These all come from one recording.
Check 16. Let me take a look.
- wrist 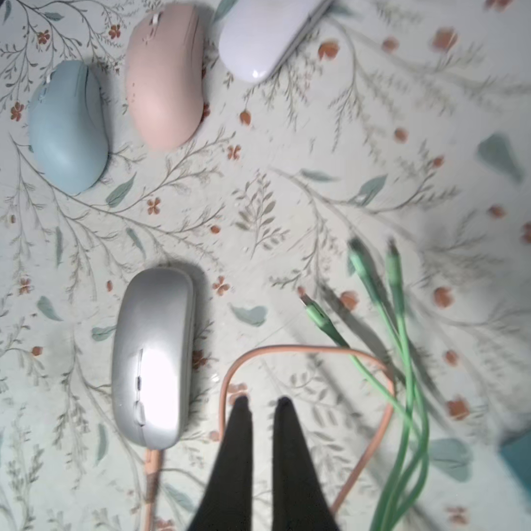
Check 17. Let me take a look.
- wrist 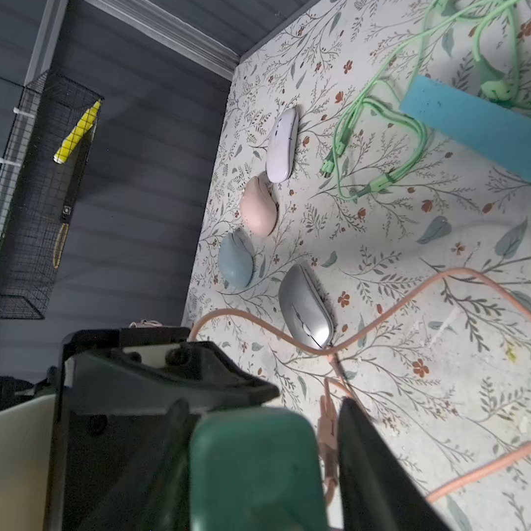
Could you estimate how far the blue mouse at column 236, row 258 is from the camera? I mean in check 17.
545 millimeters
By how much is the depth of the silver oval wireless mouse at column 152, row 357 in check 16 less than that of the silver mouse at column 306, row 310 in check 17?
180 millimeters
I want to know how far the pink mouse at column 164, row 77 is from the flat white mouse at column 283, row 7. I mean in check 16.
94 millimeters
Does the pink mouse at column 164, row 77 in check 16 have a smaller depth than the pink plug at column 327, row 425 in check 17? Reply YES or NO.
YES
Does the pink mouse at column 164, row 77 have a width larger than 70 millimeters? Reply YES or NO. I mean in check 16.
NO
